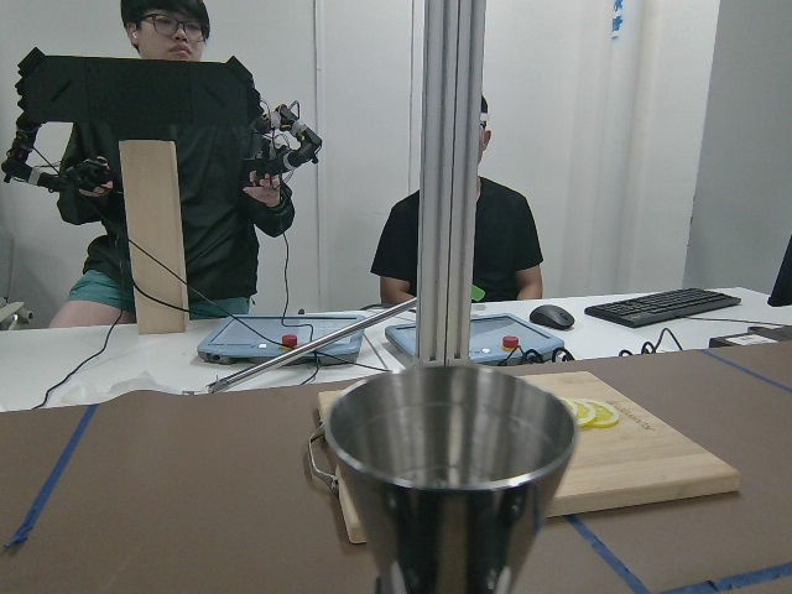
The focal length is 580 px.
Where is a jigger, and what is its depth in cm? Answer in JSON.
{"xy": [452, 454], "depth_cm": 15.3}
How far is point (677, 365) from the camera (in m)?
0.770
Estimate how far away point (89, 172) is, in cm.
138.6
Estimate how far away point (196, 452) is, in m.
0.533
